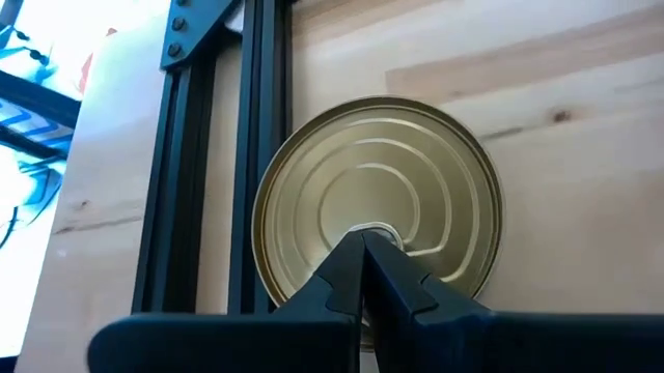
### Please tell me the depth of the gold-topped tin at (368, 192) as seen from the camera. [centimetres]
11.5 cm

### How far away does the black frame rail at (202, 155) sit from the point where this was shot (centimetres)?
17.9 cm

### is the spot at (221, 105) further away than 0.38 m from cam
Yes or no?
No

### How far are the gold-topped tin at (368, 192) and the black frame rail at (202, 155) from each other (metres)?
0.106 m

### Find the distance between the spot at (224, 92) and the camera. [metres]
0.189 m

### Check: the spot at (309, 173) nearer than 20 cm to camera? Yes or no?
Yes

